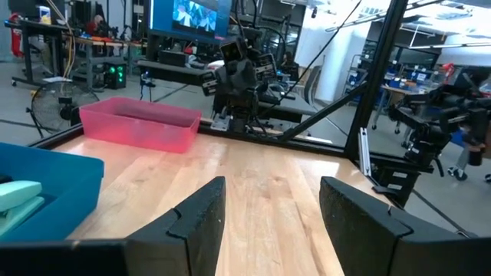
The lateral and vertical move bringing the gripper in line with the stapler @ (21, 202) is 28.6 centimetres to the left and 11.8 centimetres down.
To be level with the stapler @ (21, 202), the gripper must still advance 15.8 centimetres.
